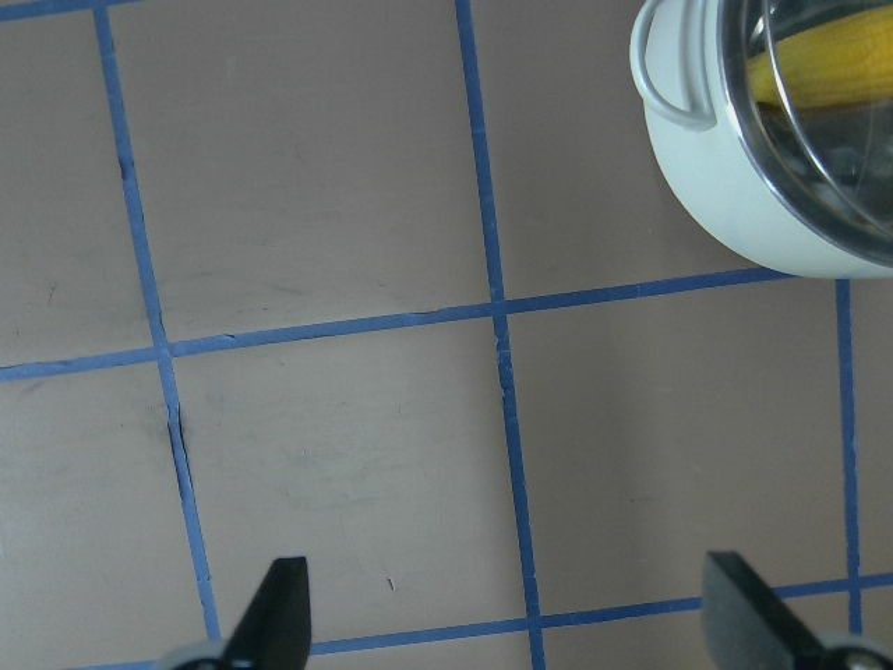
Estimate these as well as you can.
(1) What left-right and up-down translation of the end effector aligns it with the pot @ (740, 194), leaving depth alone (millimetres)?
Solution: right by 139 and up by 113
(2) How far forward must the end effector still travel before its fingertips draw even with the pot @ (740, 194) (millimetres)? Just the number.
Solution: 189
